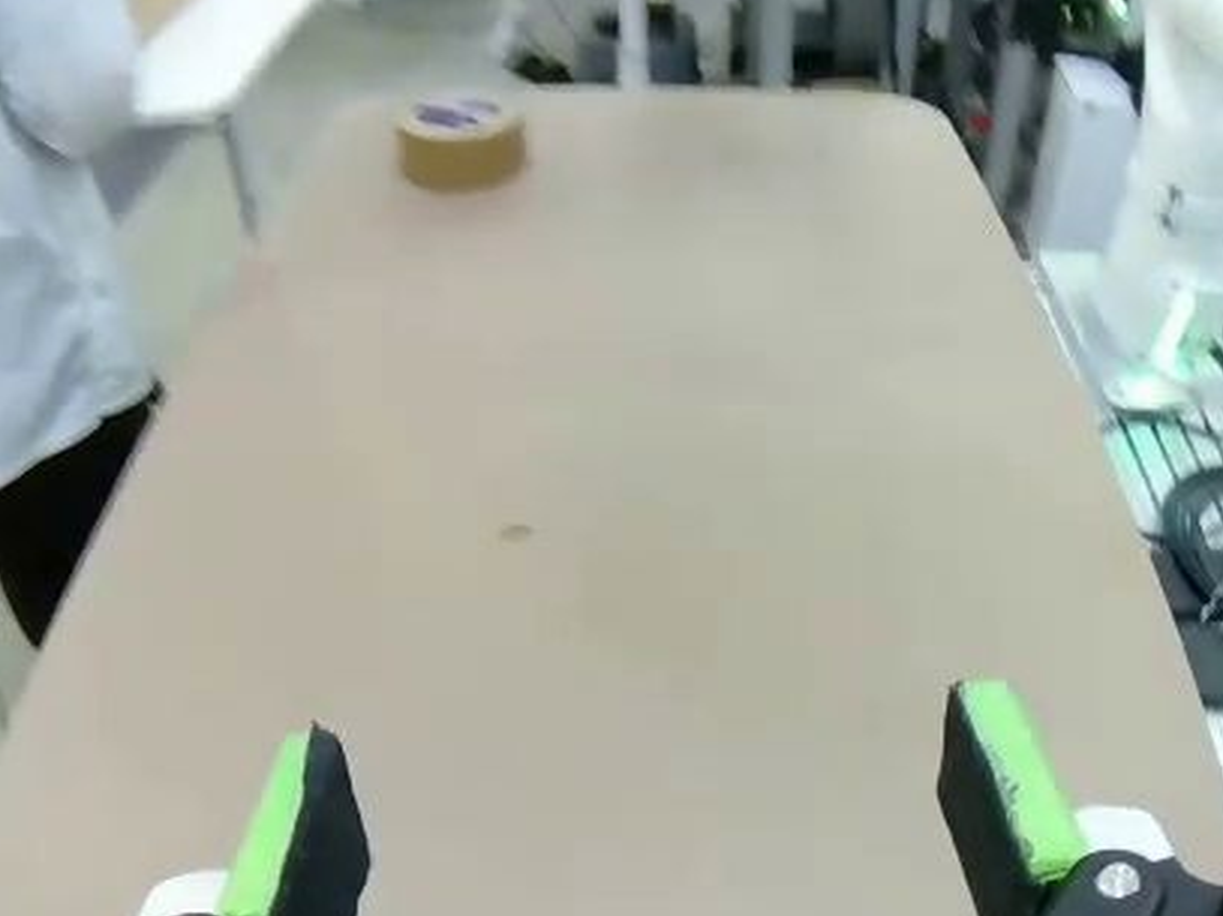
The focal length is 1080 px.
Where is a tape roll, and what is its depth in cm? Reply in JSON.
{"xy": [458, 142], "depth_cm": 82.2}
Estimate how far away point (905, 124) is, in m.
0.95
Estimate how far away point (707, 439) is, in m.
0.64
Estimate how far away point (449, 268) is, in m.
0.77
